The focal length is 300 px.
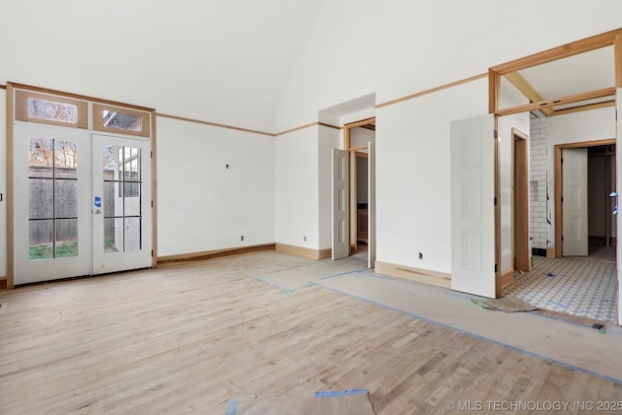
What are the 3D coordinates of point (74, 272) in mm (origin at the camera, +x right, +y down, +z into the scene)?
(-3488, 958, 4432)

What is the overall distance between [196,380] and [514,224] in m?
4.70

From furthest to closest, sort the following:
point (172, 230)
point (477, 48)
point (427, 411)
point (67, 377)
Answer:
1. point (172, 230)
2. point (477, 48)
3. point (67, 377)
4. point (427, 411)

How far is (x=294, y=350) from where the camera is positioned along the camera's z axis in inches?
91.6

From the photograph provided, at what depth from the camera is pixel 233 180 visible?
6208 millimetres

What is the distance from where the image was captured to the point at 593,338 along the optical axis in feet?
8.13

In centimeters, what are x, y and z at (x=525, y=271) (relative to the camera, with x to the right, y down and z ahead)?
(342, 102, 480)

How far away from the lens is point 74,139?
441cm

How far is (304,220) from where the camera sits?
618 cm

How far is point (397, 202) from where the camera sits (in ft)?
14.9

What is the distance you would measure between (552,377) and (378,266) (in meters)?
2.86

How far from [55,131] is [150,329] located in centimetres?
345

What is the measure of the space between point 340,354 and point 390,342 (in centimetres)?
46

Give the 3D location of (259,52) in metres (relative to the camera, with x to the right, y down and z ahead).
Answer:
(-0.96, -2.89, 5.63)

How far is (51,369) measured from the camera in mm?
2087

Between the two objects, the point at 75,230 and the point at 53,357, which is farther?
the point at 75,230

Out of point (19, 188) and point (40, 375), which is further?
point (19, 188)

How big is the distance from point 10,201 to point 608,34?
7001mm

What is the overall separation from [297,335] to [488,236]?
248 cm

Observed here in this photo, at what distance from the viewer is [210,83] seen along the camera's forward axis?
5.57 meters

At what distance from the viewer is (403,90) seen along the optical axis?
439cm

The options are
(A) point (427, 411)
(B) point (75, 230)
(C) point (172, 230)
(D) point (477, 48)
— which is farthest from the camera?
(C) point (172, 230)
